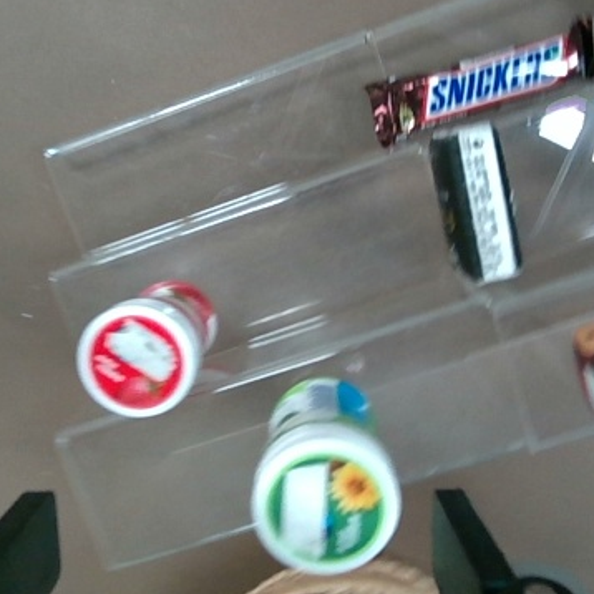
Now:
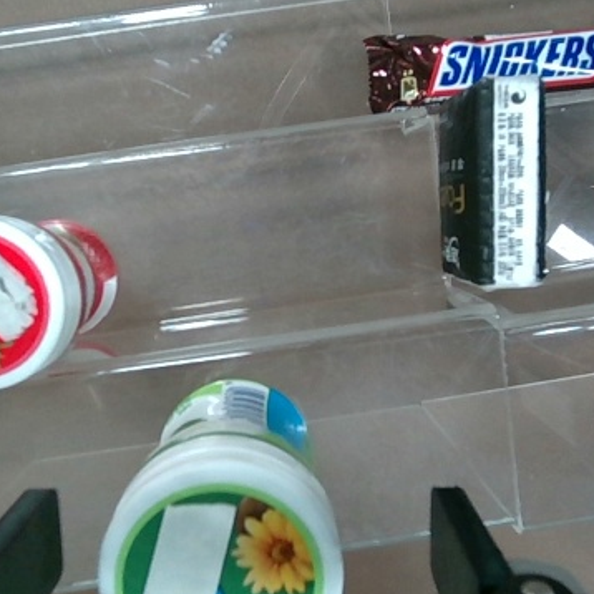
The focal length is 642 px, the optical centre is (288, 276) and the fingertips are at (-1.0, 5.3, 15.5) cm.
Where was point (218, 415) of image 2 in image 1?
[306, 409]
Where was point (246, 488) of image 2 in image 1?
[330, 453]
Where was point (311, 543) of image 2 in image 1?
[374, 479]
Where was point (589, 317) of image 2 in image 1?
[558, 292]
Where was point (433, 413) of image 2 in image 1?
[457, 376]
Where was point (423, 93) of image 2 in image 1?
[418, 122]
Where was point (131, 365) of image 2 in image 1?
[241, 380]
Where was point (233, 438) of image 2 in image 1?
[318, 424]
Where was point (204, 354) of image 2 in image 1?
[289, 364]
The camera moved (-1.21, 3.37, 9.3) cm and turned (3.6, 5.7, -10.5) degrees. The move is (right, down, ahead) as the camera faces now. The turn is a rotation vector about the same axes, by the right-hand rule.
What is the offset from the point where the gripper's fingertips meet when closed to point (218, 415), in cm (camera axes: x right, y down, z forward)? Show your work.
Match in image 1: (306, 409)
Lens distortion: small
Without the rotation = (306, 409) rotated by (-3.6, -5.7, 10.5) degrees = (213, 447)
Parallax in y = 447 - 415 = 32 px
Pixels from centre = 447 - 276 = 171 px
Depth = (focal length * move down - pixels from centre * move ahead) / parallax = (642 * 3.37 - 171 * 9.3) / 32 = (2163.54 - 1590.3) / 32 = 573.24 / 32 = 17.9 cm
Right of the camera = (x - centre x) * depth / focal length = (218 - 288) * 17.9 / 642 = -2.0 cm
Down from the camera = (y - centre y) * depth / focal length = (415 - 276) * 17.9 / 642 = 3.9 cm
From the fingertips = (right, down, depth) - fingertips = (-2.0, 3.9, 17.9) - (-1.0, 5.3, 15.5) = (-1.0, -1.4, 2.4) cm
Between the fingers? no
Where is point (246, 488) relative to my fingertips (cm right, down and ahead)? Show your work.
Match in image 1: (330, 453)
Lens distortion: small, but the parallax is too slight for a reliable depth
Depth by eye: about 14.1 cm
Right of the camera = (x - centre x) * depth / focal length = (246 - 288) * 14.1 / 642 = -0.9 cm
Down from the camera = (y - centre y) * depth / focal length = (488 - 276) * 14.1 / 642 = 4.7 cm
From the fingertips = (right, down, depth) - fingertips = (-0.9, 4.7, 14.1) - (-1.0, 5.3, 15.5) = (0.1, -0.6, -1.4) cm
Between the fingers? yes
